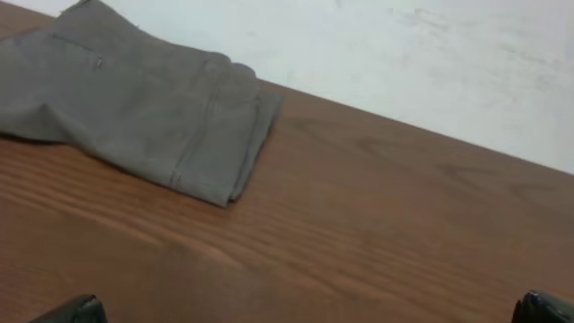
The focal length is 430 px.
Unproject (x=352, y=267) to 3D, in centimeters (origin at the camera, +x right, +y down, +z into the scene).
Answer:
(5.4, 8.6, 34.8)

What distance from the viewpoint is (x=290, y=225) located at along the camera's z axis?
0.372 metres

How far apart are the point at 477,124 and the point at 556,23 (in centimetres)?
15.7

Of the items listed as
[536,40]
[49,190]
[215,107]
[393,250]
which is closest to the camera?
[49,190]

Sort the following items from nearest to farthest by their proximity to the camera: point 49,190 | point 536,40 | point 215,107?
point 49,190 < point 215,107 < point 536,40

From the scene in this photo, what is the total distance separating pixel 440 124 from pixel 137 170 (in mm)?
419

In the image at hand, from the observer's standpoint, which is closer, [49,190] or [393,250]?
[49,190]

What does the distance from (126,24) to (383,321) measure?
0.457m

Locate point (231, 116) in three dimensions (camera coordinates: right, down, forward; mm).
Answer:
(-55, -45, 440)

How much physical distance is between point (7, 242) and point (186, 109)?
19.5cm

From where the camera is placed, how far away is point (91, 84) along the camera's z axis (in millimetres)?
425

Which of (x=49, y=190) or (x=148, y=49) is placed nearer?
(x=49, y=190)

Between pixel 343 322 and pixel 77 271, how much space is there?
0.181 meters

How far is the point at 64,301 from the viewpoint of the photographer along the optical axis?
267 millimetres

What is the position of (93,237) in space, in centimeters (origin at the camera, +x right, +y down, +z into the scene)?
(-13.7, 5.4, 31.3)

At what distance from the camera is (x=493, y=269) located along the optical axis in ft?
1.272

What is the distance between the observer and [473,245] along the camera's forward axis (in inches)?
16.20

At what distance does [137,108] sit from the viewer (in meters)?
0.418

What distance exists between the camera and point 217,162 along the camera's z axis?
385mm

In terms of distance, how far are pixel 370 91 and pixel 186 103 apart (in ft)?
0.876

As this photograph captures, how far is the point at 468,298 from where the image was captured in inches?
13.71

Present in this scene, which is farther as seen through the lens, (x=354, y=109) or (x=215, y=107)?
(x=354, y=109)

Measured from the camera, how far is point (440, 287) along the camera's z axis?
351 mm
